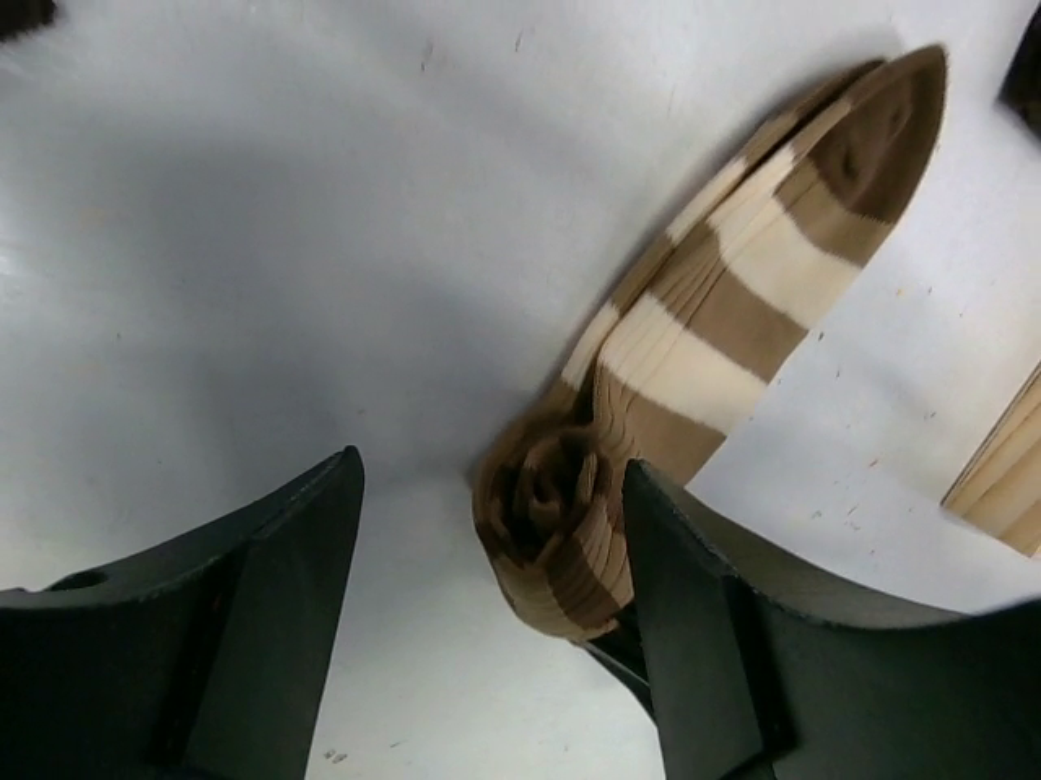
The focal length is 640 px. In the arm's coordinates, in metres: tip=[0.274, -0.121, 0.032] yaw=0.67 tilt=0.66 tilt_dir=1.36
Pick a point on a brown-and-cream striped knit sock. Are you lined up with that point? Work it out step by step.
Brown-and-cream striped knit sock: pixel (674, 361)
Going straight down, the gripper lands at: (444, 420)
Error right in the image ≈ 0.071 m
Error up in the image ≈ 0.005 m
Image right, in the arm's axes = (cos(yaw), sin(yaw)) = (cos(0.67), sin(0.67)) = (0.784, 0.621)
Image up, in the arm's axes = (-sin(yaw), cos(yaw)) = (-0.621, 0.784)
Move = error right * image right + error up * image up = 0.071 * (0.784, 0.621) + 0.005 * (-0.621, 0.784) = (0.053, 0.048) m
New position = tip + move = (0.274, -0.121) + (0.053, 0.048) = (0.327, -0.073) m
Length of the move = sqrt(0.053^2 + 0.048^2) = 0.072 m
Lined up (within 0.02 m)? 0.072 >= 0.02, so no
